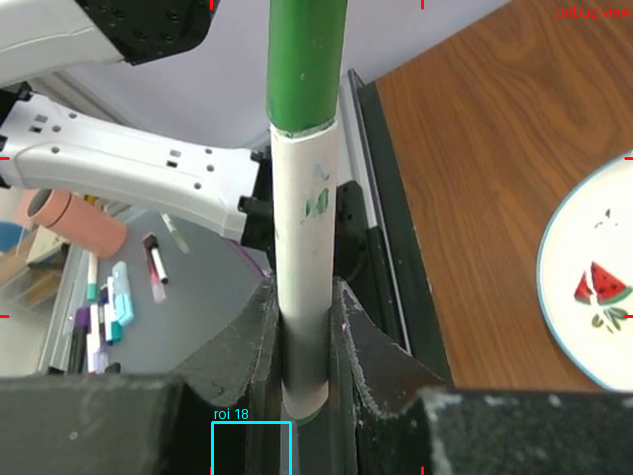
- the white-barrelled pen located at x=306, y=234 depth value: 10.0 cm
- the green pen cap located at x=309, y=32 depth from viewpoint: 7.7 cm
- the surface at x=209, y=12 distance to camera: 23.6 cm
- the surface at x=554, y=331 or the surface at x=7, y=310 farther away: the surface at x=7, y=310
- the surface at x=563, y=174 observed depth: 43.0 cm
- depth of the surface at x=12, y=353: 215.1 cm
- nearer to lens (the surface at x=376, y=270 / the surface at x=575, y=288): the surface at x=575, y=288
